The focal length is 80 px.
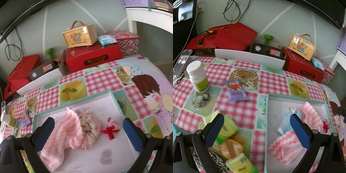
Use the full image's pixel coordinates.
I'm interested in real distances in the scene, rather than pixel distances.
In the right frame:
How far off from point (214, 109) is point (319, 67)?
682 millimetres

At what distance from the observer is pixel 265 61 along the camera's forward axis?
42.4 cm

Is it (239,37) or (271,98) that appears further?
(239,37)

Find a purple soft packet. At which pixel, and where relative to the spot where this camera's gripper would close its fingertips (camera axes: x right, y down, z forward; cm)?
[236, 90], offset (-6.5, -3.0, 12.0)

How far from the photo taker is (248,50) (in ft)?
1.35

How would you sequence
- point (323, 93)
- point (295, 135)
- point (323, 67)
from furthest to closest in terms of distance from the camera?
point (323, 67), point (323, 93), point (295, 135)

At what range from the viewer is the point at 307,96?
320mm

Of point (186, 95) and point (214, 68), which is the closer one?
point (186, 95)

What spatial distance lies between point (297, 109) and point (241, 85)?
0.717ft

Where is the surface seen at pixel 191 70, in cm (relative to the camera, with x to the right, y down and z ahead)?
(-17.7, -4.7, 15.7)

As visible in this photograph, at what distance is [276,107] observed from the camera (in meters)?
0.25

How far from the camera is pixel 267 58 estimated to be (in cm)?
41.4

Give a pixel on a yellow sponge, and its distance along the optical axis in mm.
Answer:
[231, 148], 133 mm

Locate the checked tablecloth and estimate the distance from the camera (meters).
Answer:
(243, 106), 0.232 meters

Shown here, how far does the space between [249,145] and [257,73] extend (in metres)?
0.27

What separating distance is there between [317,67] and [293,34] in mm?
303

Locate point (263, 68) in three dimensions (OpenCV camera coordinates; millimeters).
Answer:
(17, -84, 373)

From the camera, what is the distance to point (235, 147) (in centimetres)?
13.7

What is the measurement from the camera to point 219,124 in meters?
0.09

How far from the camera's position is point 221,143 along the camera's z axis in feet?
0.44
